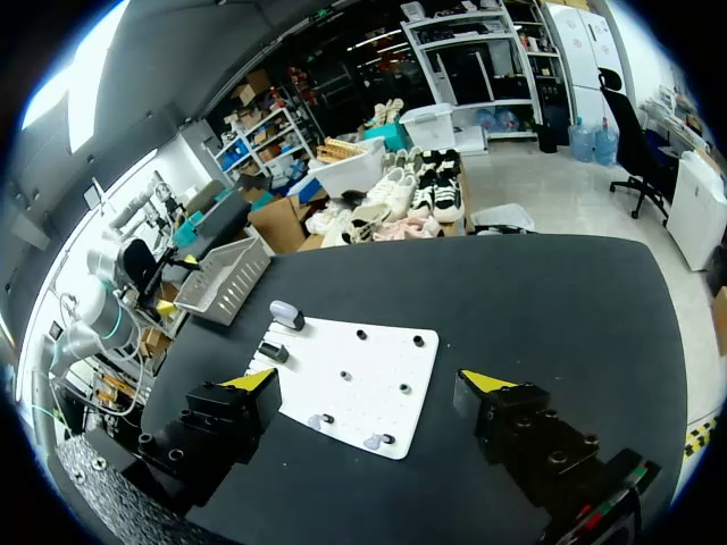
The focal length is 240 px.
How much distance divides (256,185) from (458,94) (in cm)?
333.0

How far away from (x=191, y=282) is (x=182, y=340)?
205 mm

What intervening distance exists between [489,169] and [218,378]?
252.4cm

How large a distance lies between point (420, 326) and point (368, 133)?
1383 millimetres

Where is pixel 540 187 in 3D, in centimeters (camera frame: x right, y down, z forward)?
(141.3, -80.2, 148.6)

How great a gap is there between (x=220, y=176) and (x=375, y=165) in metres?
4.535

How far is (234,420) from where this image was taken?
0.064m

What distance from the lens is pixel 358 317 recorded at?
36.0 centimetres

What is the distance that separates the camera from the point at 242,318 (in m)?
0.492

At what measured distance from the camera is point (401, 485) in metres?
0.181

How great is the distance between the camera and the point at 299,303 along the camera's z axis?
0.440 meters

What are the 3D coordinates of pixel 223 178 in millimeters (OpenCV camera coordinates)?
(-3050, -2234, 4004)

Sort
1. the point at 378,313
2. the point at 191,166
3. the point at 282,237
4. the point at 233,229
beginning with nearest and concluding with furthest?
the point at 378,313
the point at 233,229
the point at 282,237
the point at 191,166

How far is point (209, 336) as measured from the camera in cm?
50.7

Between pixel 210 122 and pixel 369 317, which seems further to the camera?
pixel 210 122

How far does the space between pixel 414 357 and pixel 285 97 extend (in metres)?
3.694

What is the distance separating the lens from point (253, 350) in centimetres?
40.5

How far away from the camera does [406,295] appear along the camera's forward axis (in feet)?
1.147

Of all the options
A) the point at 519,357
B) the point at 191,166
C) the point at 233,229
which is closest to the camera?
the point at 519,357

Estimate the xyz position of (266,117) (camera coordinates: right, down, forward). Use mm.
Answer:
(-1523, -2502, 2693)

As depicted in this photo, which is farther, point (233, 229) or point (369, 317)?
point (233, 229)

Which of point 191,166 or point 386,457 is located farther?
point 191,166

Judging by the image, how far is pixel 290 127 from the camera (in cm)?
284.5
